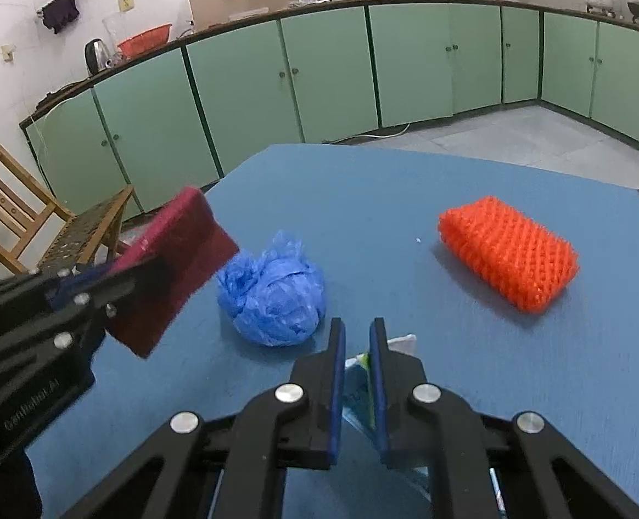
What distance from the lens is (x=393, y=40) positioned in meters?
1.378

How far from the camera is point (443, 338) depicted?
0.703ft

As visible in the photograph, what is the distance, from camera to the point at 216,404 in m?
0.211

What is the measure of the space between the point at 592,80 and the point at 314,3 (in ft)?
5.588

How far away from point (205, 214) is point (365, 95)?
161.1 cm

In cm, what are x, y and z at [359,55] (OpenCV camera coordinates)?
(17.0, -97.8, 139.3)

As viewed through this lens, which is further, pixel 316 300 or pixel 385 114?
pixel 385 114

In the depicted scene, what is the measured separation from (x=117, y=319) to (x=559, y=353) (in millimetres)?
258

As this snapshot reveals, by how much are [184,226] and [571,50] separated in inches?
94.75

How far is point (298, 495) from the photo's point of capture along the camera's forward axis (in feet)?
0.512

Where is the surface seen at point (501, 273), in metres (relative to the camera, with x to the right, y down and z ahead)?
(0.127, 0.011, 0.211)

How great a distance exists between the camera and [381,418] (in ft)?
0.237

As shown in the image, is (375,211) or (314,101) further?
(314,101)

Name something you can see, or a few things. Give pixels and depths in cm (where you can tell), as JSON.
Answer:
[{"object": "wooden chair", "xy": [5, 212]}, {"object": "orange bristly sponge", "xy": [510, 256], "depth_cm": 20.6}, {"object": "scrunched blue plastic bag", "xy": [274, 300], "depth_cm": 22.5}]

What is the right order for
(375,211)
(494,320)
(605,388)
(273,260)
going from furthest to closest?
1. (375,211)
2. (273,260)
3. (494,320)
4. (605,388)

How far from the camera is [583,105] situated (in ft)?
4.898

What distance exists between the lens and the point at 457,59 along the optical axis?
1511mm

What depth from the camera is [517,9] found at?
54.33 inches
